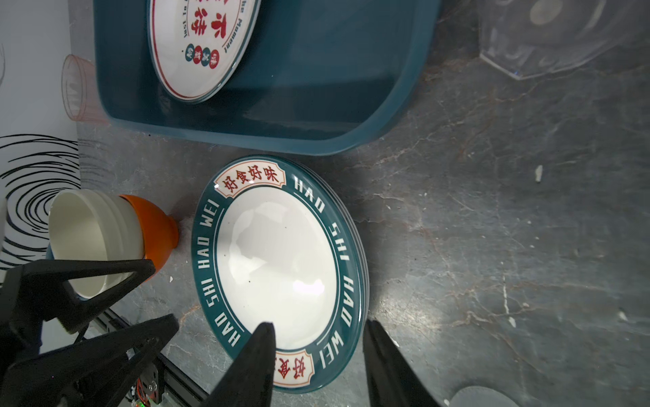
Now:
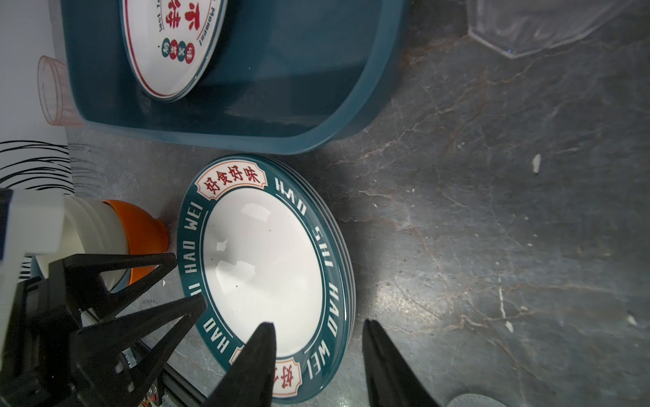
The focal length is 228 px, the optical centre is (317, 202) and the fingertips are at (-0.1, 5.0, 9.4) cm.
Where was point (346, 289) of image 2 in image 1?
[361, 281]
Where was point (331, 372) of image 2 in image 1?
[345, 360]
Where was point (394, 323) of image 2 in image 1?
[403, 318]
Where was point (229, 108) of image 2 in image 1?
[247, 111]
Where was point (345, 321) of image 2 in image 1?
[360, 312]
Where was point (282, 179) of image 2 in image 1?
[302, 179]
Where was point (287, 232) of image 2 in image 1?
[303, 229]
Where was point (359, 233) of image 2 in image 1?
[372, 233]
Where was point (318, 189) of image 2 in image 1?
[335, 190]
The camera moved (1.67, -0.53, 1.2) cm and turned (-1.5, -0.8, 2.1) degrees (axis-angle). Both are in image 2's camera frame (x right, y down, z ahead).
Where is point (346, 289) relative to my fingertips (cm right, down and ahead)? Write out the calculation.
Match in image 1: (361, 281)
Lens distortion: small
Without the rotation = (361, 281) rotated by (1.5, 0.8, -2.1) degrees = (367, 273)
Parallax in x = 367 − 346 = 21 px
Pixels from centre = 367 − 317 = 50 px
Depth = (focal length × move right − pixels from centre × move ahead) / parallax = (228 × 1.67 − 50 × 1.2) / 21 = (380.76 − 60) / 21 = 320.76 / 21 = 15.3 cm
Right of the camera ≈ 1.9 cm
Down from the camera ≈ 5.5 cm
From the fingertips = (right, down, depth) − fingertips = (1.9, 5.5, 15.3) − (-0.1, 5.0, 9.4) = (2.0, 0.5, 5.9) cm
Between the fingers? no
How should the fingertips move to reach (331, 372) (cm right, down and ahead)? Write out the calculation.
Match in image 1: (345, 360)
Lens distortion: small
Without the rotation = (345, 360) rotated by (1.5, 0.8, -2.1) degrees = (353, 350)
Parallax in x = 353 − 331 = 22 px
Pixels from centre = 353 − 317 = 36 px
Depth = (focal length × move right − pixels from centre × move ahead) / parallax = (228 × 1.67 − 36 × 1.2) / 22 = (380.76 − 43.2) / 22 = 337.56 / 22 = 15.3 cm
Right of the camera ≈ 1.0 cm
Down from the camera ≈ 10.7 cm
From the fingertips = (right, down, depth) − fingertips = (1.0, 10.7, 15.3) − (-0.1, 5.0, 9.4) = (1.1, 5.7, 5.9) cm
Between the fingers? no
